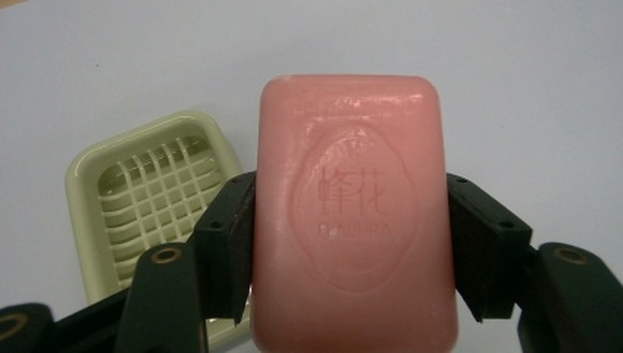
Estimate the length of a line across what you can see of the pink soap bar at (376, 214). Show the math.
Real span ≈ 4.7 cm
Edges: (256, 214), (447, 214)
Span in pixels = 447 − 256 = 191 px
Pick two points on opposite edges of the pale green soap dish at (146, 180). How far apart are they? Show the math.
Real span ≈ 8.7 cm
Edges: (74, 233), (235, 156)
Span in pixels = √((235 − 74)² + (233 − 156)²) = 178 px
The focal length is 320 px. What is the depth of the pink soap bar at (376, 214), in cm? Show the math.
Depth = focal length × real span ÷ span in pixels = 320 × 4.7 ÷ 191 = 7.9 cm
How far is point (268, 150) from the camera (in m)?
0.080
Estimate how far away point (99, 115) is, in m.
0.219
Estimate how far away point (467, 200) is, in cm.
7.8
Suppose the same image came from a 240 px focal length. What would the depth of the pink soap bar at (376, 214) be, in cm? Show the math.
Depth = focal length × real span ÷ span in pixels = 240 × 4.7 ÷ 191 = 5.9 cm
